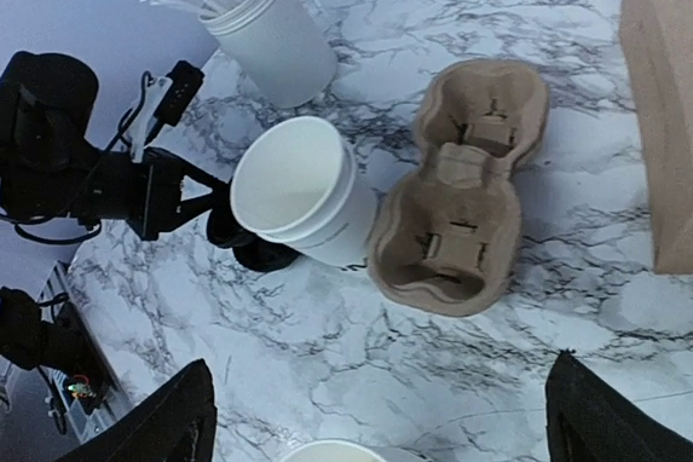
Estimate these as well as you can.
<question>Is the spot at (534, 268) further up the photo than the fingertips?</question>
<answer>yes</answer>
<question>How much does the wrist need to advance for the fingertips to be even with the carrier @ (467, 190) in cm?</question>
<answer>~19.9 cm</answer>
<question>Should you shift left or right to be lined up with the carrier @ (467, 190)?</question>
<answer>right</answer>
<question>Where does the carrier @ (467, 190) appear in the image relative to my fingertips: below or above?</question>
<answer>above</answer>
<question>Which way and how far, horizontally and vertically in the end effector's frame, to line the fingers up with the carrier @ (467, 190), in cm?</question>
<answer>6.5 cm right, 5.2 cm down</answer>
